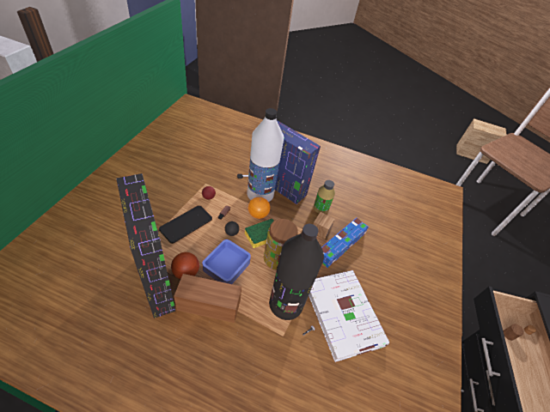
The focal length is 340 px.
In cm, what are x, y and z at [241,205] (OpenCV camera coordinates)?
(-10.4, -0.1, 107.5)

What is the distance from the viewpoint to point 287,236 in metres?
0.844

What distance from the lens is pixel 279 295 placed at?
77.4 cm

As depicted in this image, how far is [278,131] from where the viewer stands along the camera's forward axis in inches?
36.12

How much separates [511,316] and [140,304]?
137.5 cm

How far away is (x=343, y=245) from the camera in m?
0.972

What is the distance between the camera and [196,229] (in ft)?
3.244

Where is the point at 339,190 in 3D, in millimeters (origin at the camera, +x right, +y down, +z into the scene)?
(220, -52, 1174)

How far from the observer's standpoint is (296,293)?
742 mm

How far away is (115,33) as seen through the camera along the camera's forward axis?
3.200 ft

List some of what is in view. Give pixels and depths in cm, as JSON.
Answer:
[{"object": "jar", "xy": [278, 239], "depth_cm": 83.6}, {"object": "tray", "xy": [226, 262], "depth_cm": 92.9}, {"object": "box", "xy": [145, 244], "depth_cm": 60.0}, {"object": "ball", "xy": [185, 264], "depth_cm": 83.8}]

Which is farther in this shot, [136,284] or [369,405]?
[136,284]

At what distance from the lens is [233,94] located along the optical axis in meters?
2.757

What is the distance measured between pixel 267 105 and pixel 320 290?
209.2 cm

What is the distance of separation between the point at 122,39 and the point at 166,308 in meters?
0.786

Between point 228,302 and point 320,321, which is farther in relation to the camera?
point 320,321

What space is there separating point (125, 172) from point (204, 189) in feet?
0.926

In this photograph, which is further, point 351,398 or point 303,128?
point 303,128
